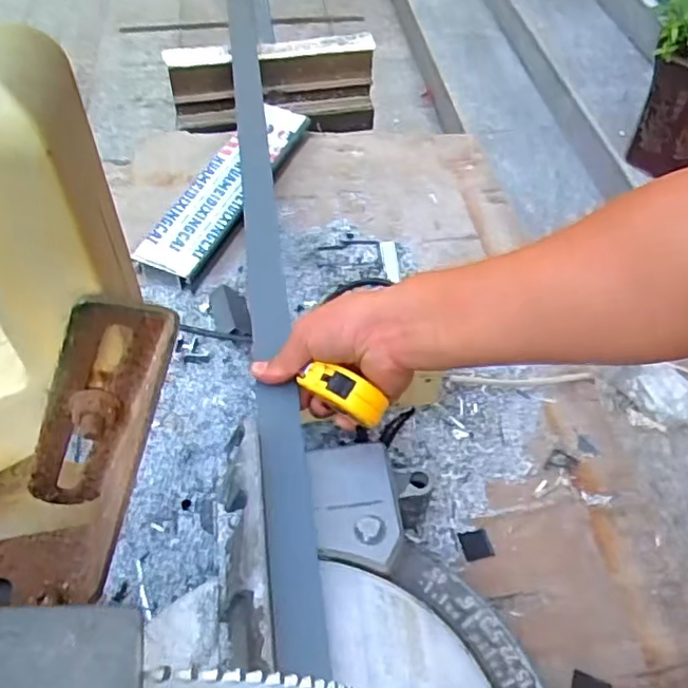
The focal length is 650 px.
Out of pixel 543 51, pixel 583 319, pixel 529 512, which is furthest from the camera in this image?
pixel 543 51

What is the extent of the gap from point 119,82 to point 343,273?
2.12m

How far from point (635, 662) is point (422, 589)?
189 mm

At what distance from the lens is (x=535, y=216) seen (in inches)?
68.28

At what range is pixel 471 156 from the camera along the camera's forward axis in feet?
3.11

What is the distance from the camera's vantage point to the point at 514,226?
85.1 centimetres

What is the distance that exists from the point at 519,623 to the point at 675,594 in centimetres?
13.9

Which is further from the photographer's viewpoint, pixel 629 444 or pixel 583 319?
pixel 629 444

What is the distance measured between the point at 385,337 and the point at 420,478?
14.0cm

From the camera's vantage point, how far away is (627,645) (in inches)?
21.22

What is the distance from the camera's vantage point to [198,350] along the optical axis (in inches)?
27.78

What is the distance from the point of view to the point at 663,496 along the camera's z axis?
4.562ft

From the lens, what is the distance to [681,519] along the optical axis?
1355 millimetres

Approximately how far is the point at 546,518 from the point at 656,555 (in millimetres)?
98

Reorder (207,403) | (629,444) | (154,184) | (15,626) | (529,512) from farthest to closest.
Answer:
(629,444)
(154,184)
(207,403)
(529,512)
(15,626)

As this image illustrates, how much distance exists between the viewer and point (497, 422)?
665mm

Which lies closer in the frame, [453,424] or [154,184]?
[453,424]

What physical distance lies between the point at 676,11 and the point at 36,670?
170.0 centimetres

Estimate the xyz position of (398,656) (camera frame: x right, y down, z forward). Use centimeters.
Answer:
(3.8, 21.7, 45.4)

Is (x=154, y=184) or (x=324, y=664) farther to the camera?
(x=154, y=184)

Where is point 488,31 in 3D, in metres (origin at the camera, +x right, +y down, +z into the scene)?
(0.541, -1.176, 2.459)

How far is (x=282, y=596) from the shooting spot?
18.82 inches

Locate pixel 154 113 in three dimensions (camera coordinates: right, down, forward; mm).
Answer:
(-731, -890, 2525)
